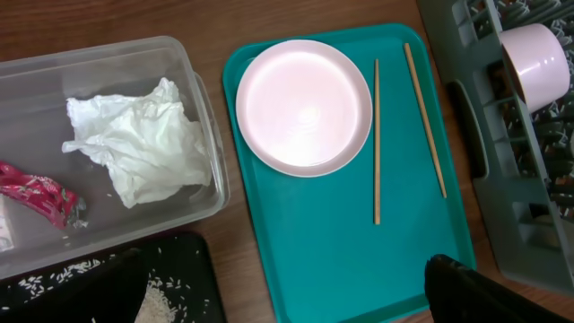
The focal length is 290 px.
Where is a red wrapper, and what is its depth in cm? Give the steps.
Position in the image: (37, 194)
Edge pixels: (31, 208), (50, 178)
Size in the image = sqrt((50 - 31)**2 + (208 - 178)**2) = 36 px
Real size ~ 3.8 cm
Distance = focal length * real size / size in the image = 290 * 3.8 / 36 = 30.6 cm
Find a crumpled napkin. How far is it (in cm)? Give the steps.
Position in the image: (139, 147)
Edge pixels: (121, 95), (147, 202)
Size in the image = sqrt((147 - 121)**2 + (202 - 95)**2) = 110 px
Real size ~ 13.4 cm
Distance = focal length * real size / size in the image = 290 * 13.4 / 110 = 35.3 cm
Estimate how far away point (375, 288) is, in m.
0.414
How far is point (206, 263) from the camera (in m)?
0.376
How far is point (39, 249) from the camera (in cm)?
34.5
